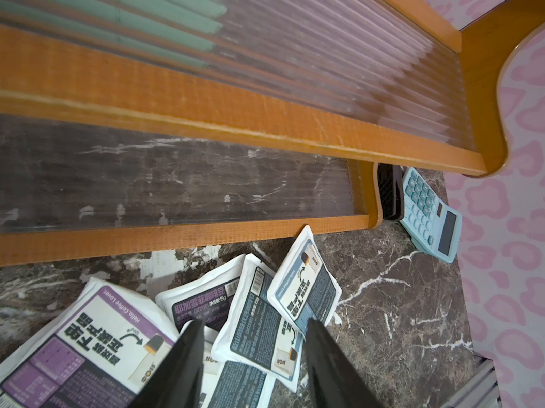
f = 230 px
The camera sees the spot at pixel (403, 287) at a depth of 41.6 centimeters.
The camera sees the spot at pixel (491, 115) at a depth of 23.9 centimeters.
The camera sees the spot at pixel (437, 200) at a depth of 47.9 centimeters.
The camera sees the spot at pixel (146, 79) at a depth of 7.3 centimeters.
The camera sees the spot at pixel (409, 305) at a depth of 42.0 centimeters.
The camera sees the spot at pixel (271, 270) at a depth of 26.4 centimeters.
